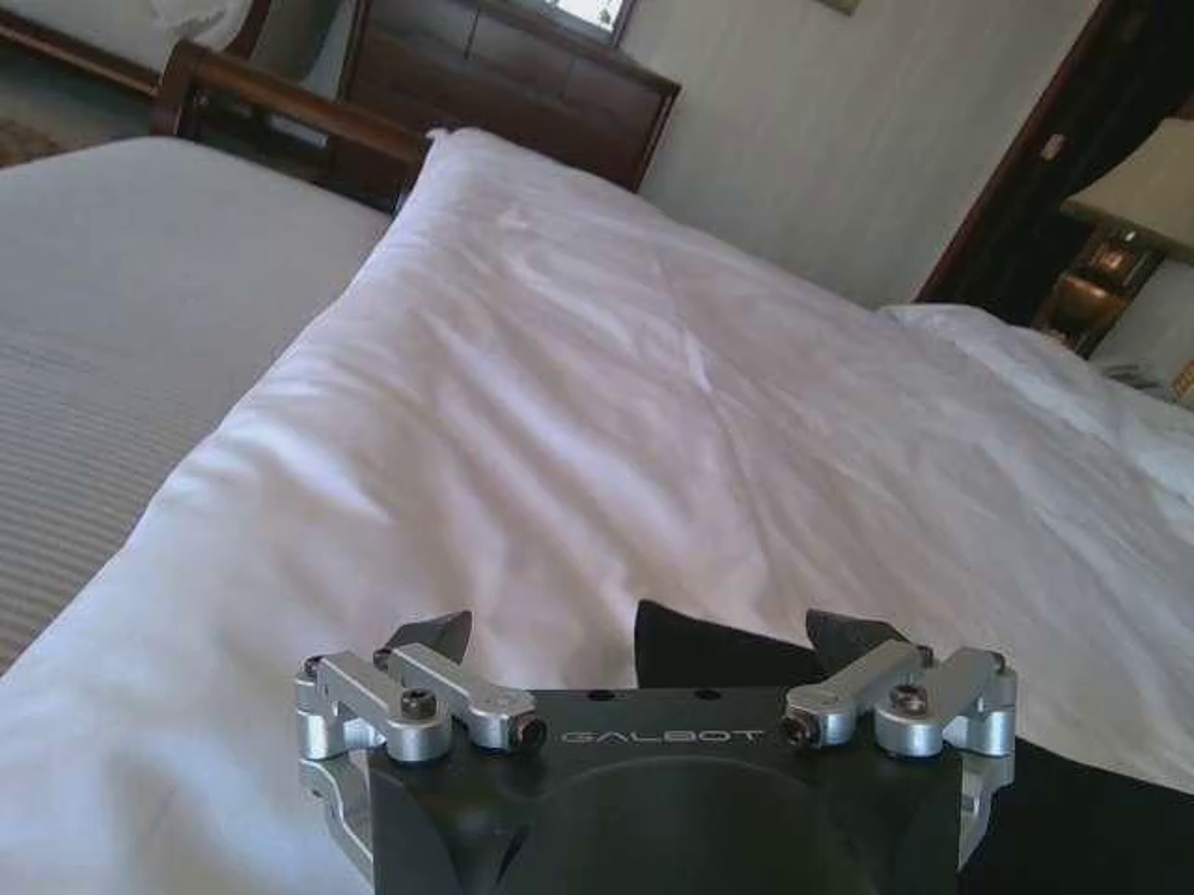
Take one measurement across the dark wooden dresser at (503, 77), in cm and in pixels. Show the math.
Actual size ≈ 114.0 cm
Edges: (353, 34), (665, 123)
Size in pixels = √((665 - 353)² + (123 - 34)²) = 324 px
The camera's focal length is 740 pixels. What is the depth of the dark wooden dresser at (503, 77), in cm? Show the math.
Distance = focal length × actual size / size in pixels = 740 × 114.0 / 324 = 260.4 cm
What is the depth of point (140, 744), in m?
0.199
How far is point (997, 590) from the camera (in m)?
0.527
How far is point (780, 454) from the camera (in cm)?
54.8
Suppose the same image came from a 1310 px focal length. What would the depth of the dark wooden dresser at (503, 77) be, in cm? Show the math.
Distance = focal length × actual size / size in pixels = 1310 × 114.0 / 324 = 460.9 cm
